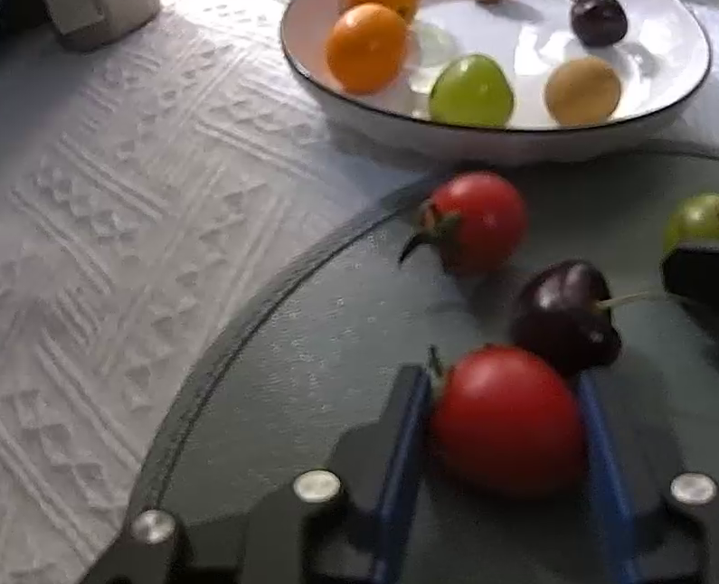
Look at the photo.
**Question:** Find a green fruit. Give the pixel, then the depth in mm.
**Answer:** [470, 91], 167 millimetres

**Question:** Estimate the camera's range to point [147, 164].
**Answer:** 204 millimetres

**Question:** Please identify which of point [331, 438] and the round grey mat seen at [324, 315] is nearest the camera.
**Answer:** point [331, 438]

**Question:** Need depth of the dark cherry seen at [600, 19] from the camera.
**Answer:** 199 millimetres

